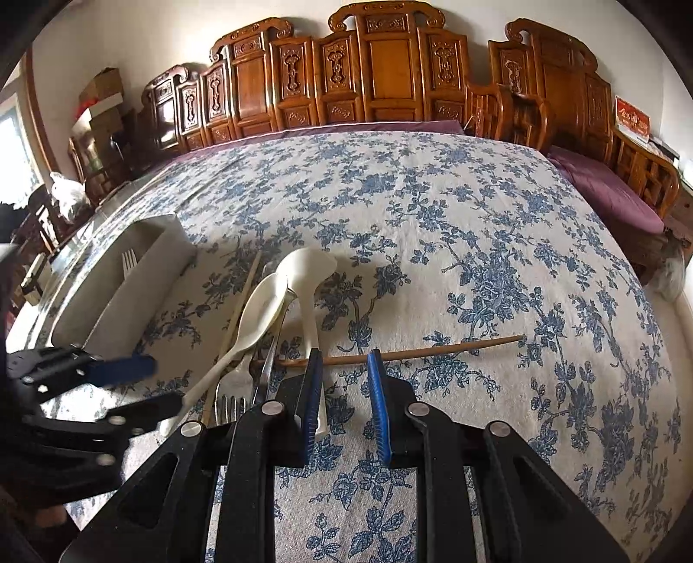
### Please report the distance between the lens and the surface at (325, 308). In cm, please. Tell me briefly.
Looks like 20.9 centimetres.

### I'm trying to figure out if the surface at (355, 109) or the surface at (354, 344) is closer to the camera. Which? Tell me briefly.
The surface at (354, 344) is closer.

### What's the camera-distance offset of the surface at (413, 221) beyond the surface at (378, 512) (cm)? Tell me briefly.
It's 16.4 centimetres deeper.

